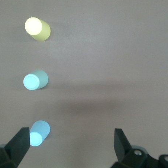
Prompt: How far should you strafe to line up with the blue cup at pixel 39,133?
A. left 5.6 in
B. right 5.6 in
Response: A. left 5.6 in

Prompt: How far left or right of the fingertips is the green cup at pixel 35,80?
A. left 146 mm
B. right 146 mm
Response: A. left 146 mm

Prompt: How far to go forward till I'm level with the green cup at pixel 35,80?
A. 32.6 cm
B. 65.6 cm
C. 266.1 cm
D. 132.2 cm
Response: A. 32.6 cm

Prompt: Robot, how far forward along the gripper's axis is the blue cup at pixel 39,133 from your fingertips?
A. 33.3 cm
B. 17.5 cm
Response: A. 33.3 cm

